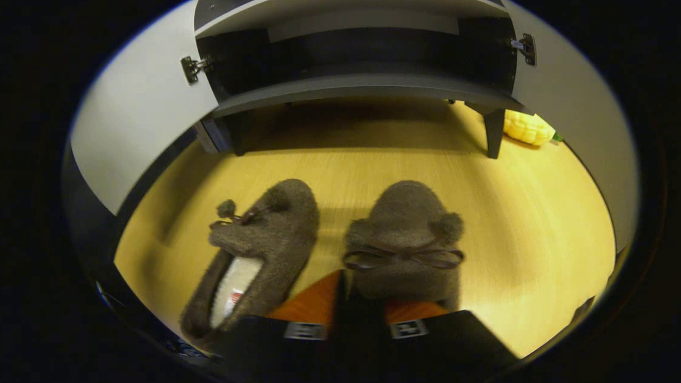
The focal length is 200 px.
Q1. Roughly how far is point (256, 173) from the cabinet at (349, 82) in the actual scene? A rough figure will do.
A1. Just about 0.21 m.

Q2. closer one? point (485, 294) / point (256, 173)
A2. Point (485, 294).

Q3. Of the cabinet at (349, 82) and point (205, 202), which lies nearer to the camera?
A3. Going with the cabinet at (349, 82).

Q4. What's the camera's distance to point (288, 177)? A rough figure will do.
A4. 0.27 m.

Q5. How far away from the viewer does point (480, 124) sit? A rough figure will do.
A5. The depth is 0.30 m.

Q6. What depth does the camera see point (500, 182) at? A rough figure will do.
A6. The camera is 0.19 m from point (500, 182).

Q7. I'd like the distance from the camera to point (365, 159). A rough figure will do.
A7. 0.26 m, roughly.

